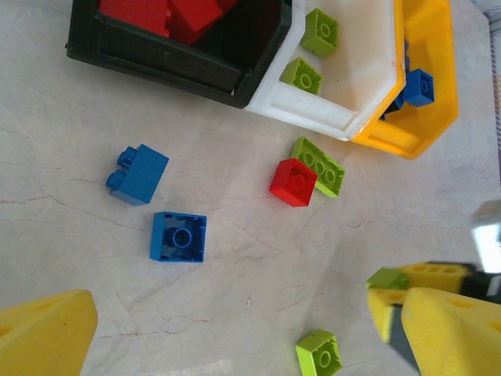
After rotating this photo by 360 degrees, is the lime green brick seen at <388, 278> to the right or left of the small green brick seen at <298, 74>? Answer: Right
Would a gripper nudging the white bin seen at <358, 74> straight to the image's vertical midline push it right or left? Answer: Left
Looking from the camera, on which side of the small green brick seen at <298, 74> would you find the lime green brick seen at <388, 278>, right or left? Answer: Right
